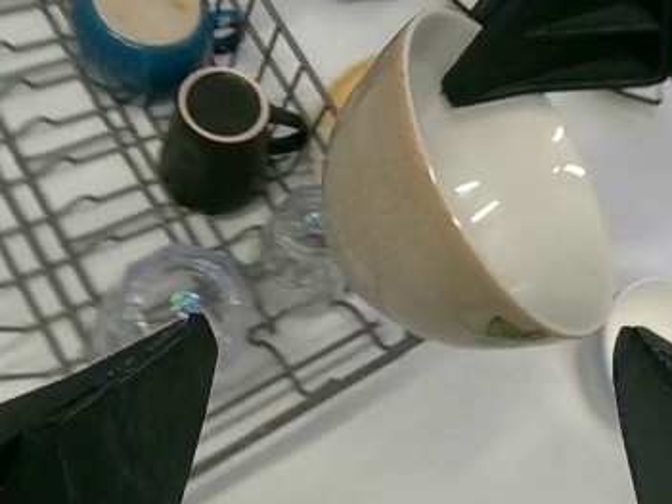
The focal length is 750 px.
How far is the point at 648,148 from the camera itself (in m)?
0.64

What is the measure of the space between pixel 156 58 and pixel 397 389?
0.26 metres

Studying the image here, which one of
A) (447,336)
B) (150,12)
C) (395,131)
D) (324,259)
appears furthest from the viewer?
(150,12)

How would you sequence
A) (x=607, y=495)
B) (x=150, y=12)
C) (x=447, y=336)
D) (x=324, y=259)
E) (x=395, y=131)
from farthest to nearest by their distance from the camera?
(x=607, y=495), (x=150, y=12), (x=324, y=259), (x=447, y=336), (x=395, y=131)

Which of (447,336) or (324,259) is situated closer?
(447,336)

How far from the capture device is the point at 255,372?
0.47 meters

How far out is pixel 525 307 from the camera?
203mm

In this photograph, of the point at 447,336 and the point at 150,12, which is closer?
the point at 447,336

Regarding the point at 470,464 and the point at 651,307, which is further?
the point at 651,307

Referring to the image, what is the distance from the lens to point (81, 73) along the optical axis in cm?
51.2

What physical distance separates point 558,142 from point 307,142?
0.899 ft

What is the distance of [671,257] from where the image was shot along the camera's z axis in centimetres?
60.1

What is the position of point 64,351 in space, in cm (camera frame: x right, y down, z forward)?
(-15.2, 5.7, 45.0)

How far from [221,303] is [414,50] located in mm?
185

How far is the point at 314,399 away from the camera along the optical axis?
1.545ft

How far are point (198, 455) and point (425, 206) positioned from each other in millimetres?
301

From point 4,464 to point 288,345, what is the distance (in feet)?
1.31

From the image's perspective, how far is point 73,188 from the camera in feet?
1.60

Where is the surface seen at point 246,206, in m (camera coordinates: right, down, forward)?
(-0.058, -0.031, 0.512)

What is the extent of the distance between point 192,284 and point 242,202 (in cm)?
12.3

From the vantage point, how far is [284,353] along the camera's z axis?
484mm

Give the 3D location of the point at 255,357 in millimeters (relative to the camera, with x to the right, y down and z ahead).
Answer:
(-48, 65, 477)

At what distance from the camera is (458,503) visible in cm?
47.8
